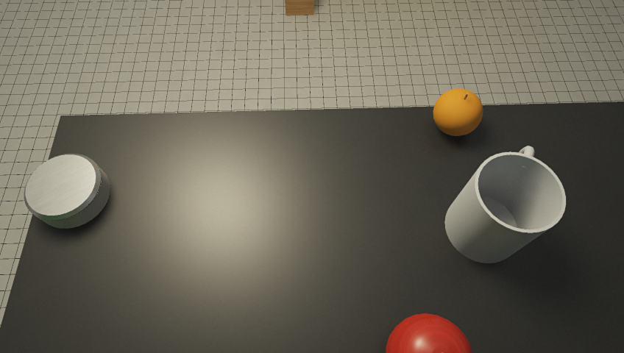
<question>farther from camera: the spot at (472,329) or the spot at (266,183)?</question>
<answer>the spot at (266,183)</answer>
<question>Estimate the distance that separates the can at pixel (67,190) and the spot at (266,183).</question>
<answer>22.3 cm</answer>
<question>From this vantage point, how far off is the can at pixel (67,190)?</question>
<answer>47.9 cm</answer>
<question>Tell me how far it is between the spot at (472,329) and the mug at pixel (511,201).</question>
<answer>15.2 cm</answer>
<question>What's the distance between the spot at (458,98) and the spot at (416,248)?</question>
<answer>18.9 cm</answer>
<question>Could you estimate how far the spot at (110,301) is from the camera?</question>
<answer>45.8 cm</answer>
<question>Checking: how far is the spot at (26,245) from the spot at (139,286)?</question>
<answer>14.5 cm</answer>
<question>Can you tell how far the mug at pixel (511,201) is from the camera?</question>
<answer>49.0 cm</answer>
